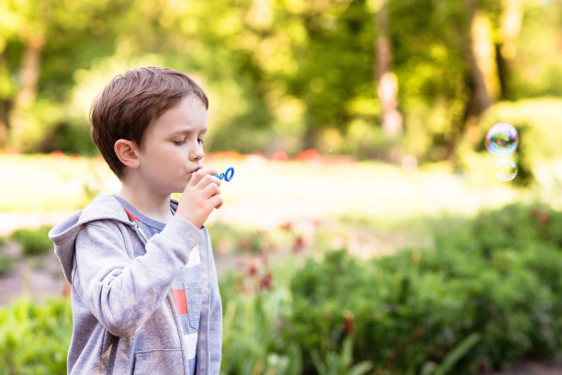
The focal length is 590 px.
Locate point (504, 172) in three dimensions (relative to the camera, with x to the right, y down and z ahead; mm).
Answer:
(1589, -108, 4176)

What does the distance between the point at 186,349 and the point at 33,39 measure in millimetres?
26725

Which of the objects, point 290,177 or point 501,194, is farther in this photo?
point 290,177

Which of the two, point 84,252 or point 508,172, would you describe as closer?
point 84,252

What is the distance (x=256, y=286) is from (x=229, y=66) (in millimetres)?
24676

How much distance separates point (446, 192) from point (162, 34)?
23.4 meters

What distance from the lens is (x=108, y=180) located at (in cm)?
686

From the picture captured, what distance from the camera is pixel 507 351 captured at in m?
4.06

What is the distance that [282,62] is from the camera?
2875cm

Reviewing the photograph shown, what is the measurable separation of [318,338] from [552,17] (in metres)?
29.7

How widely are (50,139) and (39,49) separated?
4.02 m

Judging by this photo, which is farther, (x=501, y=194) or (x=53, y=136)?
(x=53, y=136)

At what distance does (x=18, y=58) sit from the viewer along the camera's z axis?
28172 mm

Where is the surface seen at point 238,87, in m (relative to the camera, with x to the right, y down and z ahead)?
(-1.95, -4.55, 26.83)

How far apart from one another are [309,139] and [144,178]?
2795 cm

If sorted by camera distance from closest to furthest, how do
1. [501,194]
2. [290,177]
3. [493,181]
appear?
[501,194], [493,181], [290,177]

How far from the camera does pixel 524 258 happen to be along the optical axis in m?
4.74

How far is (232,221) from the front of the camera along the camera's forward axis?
8242mm

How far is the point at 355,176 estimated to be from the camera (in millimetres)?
14742

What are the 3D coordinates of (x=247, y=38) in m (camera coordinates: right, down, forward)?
(-1.65, -7.36, 28.98)

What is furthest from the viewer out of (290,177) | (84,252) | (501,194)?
(290,177)

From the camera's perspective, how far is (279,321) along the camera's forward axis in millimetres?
3910

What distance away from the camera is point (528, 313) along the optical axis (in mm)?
4195
